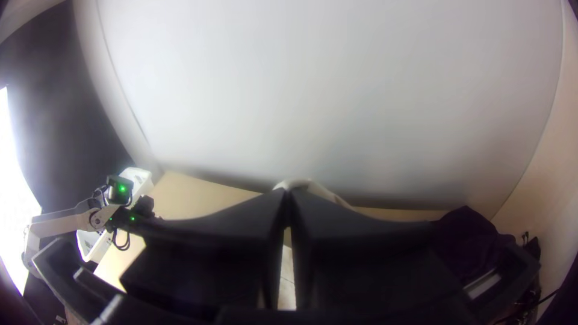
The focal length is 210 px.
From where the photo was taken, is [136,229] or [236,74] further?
[236,74]

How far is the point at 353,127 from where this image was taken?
20.91 inches

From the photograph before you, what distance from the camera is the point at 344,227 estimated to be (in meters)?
0.04

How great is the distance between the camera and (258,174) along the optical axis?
2.610ft

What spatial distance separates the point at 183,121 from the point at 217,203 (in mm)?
374

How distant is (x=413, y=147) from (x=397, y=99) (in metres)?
0.16

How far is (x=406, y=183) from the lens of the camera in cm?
57.5

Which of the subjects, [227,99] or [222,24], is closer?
[222,24]

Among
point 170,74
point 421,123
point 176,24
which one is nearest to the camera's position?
point 421,123

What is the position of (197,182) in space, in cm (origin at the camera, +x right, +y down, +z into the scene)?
(-36.1, 17.4, 74.0)

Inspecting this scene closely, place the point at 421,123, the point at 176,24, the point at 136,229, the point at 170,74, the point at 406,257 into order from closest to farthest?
1. the point at 406,257
2. the point at 136,229
3. the point at 421,123
4. the point at 176,24
5. the point at 170,74

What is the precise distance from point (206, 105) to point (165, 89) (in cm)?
22.5

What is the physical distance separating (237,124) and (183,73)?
26.7 cm

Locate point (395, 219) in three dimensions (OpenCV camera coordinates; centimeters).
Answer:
(29.3, 22.5, 48.6)

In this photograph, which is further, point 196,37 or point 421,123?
point 196,37

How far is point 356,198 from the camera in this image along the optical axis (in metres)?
0.69

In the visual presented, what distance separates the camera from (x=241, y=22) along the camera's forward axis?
1.513 feet

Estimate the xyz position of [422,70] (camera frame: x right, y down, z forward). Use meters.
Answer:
(0.301, -0.152, 0.379)

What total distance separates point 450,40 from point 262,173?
741mm

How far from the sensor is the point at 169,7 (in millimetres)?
484

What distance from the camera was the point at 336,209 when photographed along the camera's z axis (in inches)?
2.46

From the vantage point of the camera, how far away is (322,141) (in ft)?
1.96

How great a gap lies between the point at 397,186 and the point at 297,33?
545 millimetres
